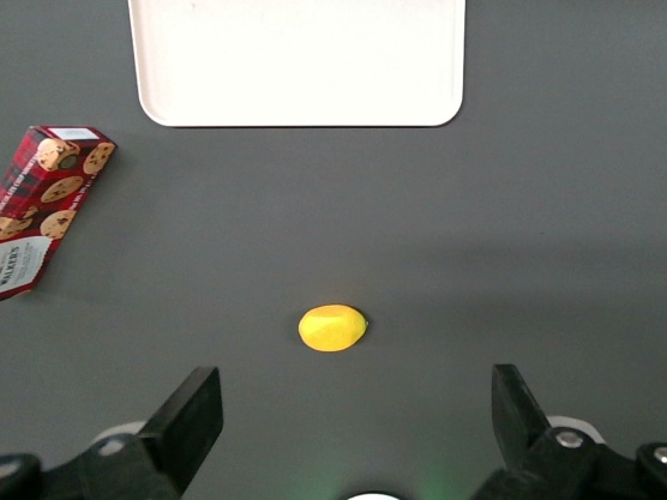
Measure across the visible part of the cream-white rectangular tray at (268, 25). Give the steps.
Physical span: about 38.3 cm
Opposite edges: (132, 25), (463, 25)
Span in the image = 463 - 132 = 331 px
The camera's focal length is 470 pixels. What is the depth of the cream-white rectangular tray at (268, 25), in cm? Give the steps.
Distance = focal length * physical span / span in the image = 470 * 38.3 / 331 = 54.4 cm
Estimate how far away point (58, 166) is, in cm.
50.3
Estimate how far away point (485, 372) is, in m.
0.618
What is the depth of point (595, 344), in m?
0.604
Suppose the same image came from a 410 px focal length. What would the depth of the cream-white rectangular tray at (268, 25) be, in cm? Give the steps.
Distance = focal length * physical span / span in the image = 410 * 38.3 / 331 = 47.4 cm
